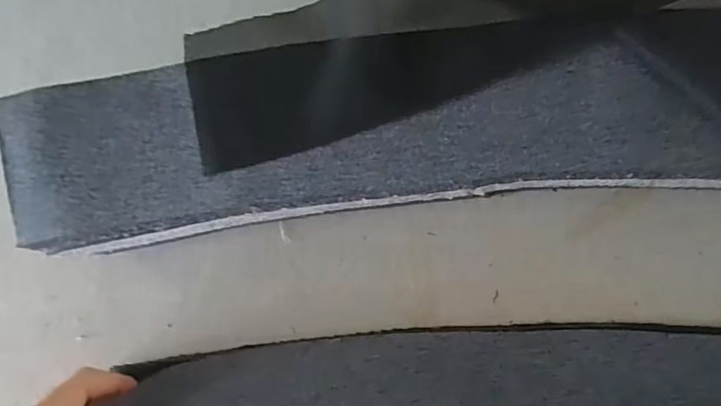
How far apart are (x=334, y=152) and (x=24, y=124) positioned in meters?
0.17

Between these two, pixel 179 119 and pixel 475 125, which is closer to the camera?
pixel 475 125

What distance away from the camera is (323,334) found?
0.34 meters

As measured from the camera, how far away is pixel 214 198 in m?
0.29

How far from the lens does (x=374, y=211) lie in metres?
0.34

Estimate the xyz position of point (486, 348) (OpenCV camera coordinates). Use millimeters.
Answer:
(81, 93, 310)

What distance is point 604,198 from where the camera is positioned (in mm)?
311

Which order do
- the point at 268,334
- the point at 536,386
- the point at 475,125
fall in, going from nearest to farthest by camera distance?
the point at 475,125 < the point at 536,386 < the point at 268,334

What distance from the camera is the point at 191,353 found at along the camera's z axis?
35.0 cm

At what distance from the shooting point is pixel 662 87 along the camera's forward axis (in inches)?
9.92

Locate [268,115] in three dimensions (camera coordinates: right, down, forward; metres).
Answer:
(-0.049, -0.047, 0.288)

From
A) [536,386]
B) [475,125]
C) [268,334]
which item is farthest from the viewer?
[268,334]

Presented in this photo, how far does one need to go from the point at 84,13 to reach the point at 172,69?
143 millimetres

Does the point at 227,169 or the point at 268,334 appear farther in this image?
the point at 268,334

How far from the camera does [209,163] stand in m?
0.29

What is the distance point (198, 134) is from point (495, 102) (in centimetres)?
16.4

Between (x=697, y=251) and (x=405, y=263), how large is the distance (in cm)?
19.1

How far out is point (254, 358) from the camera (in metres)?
0.33

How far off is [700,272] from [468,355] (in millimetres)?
160

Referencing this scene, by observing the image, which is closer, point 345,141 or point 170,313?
point 345,141

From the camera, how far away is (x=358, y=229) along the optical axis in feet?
1.12

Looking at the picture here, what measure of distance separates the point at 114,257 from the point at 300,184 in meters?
0.16

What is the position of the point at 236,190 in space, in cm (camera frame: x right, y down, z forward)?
(-6.6, -0.6, 28.8)
